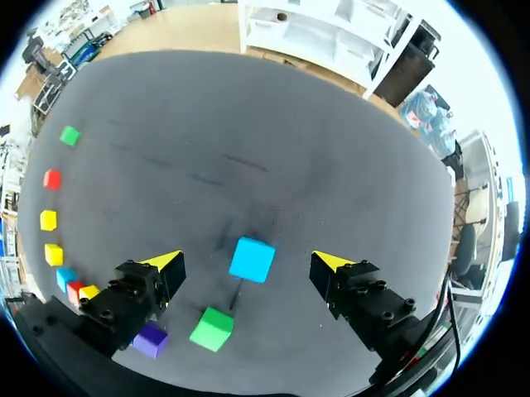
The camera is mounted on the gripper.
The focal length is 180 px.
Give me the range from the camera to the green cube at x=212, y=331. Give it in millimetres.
114 mm
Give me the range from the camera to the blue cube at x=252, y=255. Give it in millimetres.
131 mm
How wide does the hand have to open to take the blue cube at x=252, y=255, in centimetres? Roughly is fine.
3 cm
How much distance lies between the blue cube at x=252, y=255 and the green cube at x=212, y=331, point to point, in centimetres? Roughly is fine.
8 cm
